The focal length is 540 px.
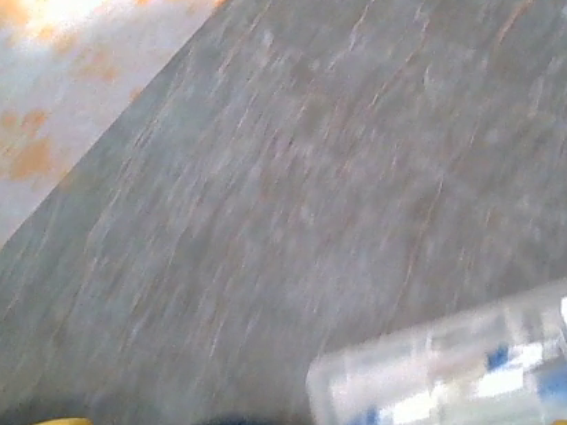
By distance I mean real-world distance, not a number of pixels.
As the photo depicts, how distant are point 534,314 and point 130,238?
20.9 centimetres

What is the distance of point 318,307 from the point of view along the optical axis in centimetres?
23.0

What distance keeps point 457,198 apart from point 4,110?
24.2 centimetres

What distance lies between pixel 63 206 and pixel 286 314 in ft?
0.570

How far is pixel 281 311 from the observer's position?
239 millimetres

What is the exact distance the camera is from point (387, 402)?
20.3 cm

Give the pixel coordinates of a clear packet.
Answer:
[500, 366]

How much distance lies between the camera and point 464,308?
0.199 m

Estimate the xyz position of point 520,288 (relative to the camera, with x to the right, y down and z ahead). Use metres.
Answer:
(0.087, 0.028, 0.191)

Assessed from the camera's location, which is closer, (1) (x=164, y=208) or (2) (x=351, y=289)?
(2) (x=351, y=289)

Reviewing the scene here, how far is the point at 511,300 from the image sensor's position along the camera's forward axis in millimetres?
191

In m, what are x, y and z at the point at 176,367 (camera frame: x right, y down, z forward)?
(-0.051, 0.075, 0.259)

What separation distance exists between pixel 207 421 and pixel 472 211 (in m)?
0.150

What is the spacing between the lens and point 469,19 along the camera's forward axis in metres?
0.233

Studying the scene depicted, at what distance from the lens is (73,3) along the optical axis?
0.925 feet

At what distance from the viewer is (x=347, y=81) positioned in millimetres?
256

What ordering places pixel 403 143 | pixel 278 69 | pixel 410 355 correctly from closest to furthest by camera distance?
pixel 410 355 < pixel 403 143 < pixel 278 69

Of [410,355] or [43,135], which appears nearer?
[410,355]
